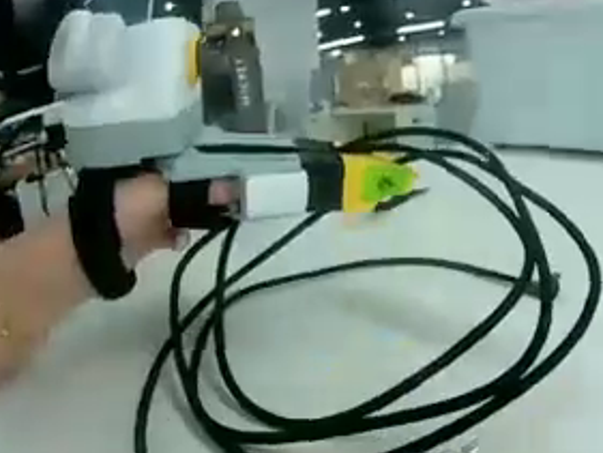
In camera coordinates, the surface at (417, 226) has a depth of 383 millimeters.
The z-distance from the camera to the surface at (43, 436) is 163 millimeters.
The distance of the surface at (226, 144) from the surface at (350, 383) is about 145 millimeters.
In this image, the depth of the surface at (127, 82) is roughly 191 millimeters.
